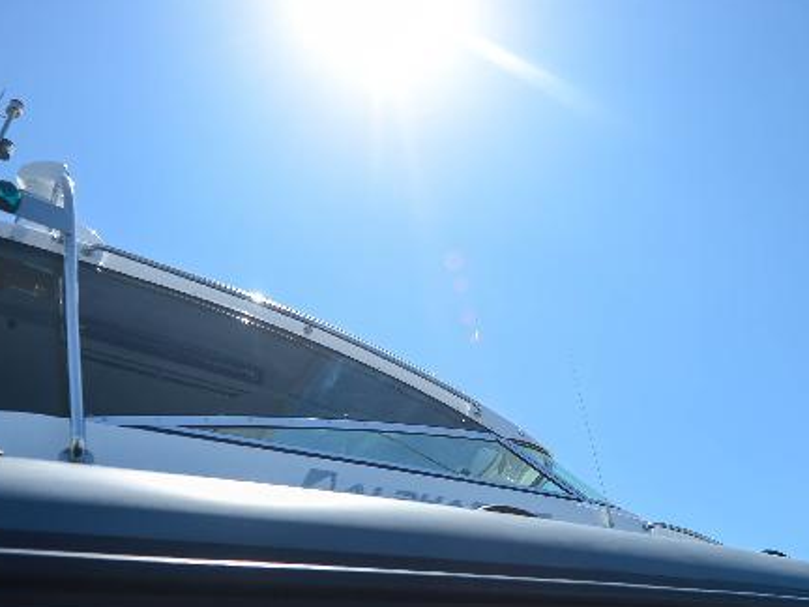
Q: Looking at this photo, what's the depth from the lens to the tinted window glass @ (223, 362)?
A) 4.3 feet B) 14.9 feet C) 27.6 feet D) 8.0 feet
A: B) 14.9 feet
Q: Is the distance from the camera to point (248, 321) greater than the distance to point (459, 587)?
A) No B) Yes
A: B) Yes
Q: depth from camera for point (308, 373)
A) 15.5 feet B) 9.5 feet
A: A) 15.5 feet
